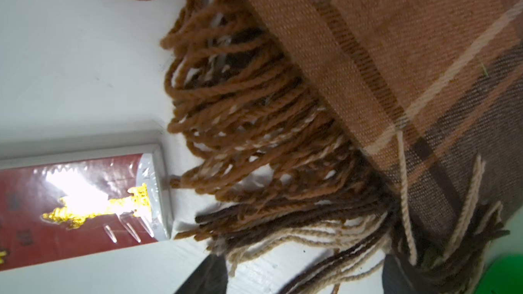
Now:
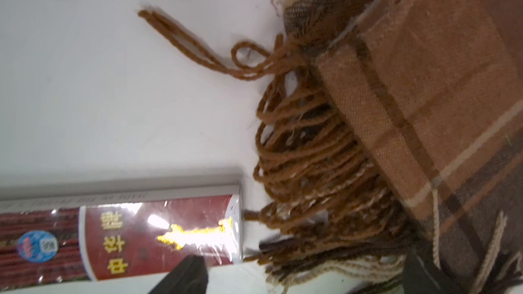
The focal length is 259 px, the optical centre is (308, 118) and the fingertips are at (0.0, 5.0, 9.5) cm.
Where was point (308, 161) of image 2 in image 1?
[235, 101]
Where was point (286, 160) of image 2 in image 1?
[203, 100]
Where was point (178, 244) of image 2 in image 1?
[76, 221]
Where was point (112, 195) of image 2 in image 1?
out of view
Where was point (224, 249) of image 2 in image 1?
[142, 223]
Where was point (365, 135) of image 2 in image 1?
[306, 63]
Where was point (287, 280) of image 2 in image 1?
[235, 256]
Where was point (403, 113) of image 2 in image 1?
[354, 34]
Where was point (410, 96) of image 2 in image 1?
[362, 12]
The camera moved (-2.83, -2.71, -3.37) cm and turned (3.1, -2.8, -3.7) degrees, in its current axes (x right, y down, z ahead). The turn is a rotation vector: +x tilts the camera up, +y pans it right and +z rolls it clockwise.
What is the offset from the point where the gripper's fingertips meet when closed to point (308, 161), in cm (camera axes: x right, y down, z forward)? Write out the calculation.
Same point in image 1: (235, 101)
Lens distortion: small
Corrected for the turn = (235, 101) rotated by (-3.1, 2.8, 3.7) degrees = (249, 111)
Shift in x = 249 − 308 = -59 px
Pixels from centre = 249 − 308 = -59 px
Depth = (focal length × move right − pixels from centre × move ahead) / shift = (259 × (-2.83) − (-59) × (-3.37)) / (-59) = (-732.97 − 198.83) / (-59) = -931.8 / (-59) = 15.8 cm
Right of the camera = (x − centre x) × depth / focal length = (308 − 308) × 15.8 / 259 = 0.0 cm
Down from the camera = (y − centre y) × depth / focal length = (161 − 118) × 15.8 / 259 = 2.6 cm
From the fingertips = (right, down, depth) − fingertips = (0.0, 2.6, 15.8) − (0.0, 5.0, 9.5) = (0.0, -2.4, 6.3) cm
Between the fingers? no
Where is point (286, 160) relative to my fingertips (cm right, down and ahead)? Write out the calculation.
Same point in image 1: (203, 100)
Lens distortion: small
Corrected for the turn = (203, 100) rotated by (-3.1, 2.8, 3.7) degrees = (219, 108)
Shift in x = 219 − 286 = -67 px
Pixels from centre = 219 − 308 = -89 px
Depth = (focal length × move right − pixels from centre × move ahead) / shift = (259 × (-2.83) − (-89) × (-3.37)) / (-67) = (-732.97 − 299.93) / (-67) = -1032.9 / (-67) = 15.4 cm
Right of the camera ≈ -1.3 cm
Down from the camera ≈ 2.3 cm
From the fingertips = (right, down, depth) − fingertips = (-1.3, 2.3, 15.4) − (0.0, 5.0, 9.5) = (-1.3, -2.7, 5.9) cm
Between the fingers? no
